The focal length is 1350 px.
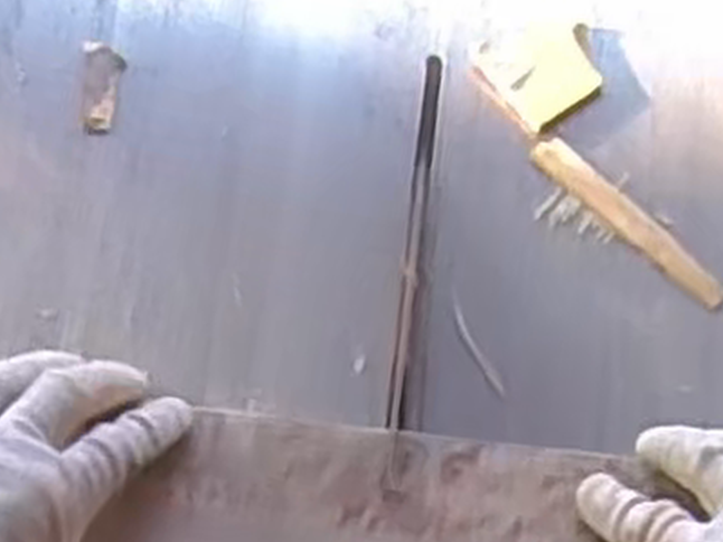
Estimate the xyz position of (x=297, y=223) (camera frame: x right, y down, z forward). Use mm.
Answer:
(-29, -21, 603)

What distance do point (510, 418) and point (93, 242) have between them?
19.8 centimetres

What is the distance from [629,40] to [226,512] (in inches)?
11.57

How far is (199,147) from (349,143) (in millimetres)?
69

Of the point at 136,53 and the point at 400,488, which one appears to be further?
the point at 136,53

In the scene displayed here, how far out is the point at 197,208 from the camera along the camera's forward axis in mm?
604

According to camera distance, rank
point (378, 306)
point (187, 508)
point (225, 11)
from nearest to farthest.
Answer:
point (187, 508), point (378, 306), point (225, 11)

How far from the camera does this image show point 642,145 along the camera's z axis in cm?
62.5

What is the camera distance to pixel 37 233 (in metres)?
0.597

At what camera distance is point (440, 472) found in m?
0.544

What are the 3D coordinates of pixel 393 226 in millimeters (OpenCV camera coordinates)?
(14, -20, 604)

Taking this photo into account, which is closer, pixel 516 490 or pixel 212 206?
pixel 516 490

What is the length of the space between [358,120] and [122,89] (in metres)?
0.111

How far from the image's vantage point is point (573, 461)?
551 millimetres

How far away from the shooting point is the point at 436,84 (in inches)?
24.97

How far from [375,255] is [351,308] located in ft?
0.089

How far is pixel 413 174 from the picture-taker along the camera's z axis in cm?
61.5

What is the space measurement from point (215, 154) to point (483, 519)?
0.673 ft

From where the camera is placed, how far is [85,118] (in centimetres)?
61.9

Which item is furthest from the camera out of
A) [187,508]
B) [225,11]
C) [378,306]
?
[225,11]

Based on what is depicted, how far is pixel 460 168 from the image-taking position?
2.023ft

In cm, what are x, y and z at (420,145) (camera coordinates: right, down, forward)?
(2.7, -5.7, 62.0)

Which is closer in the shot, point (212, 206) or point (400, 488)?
point (400, 488)
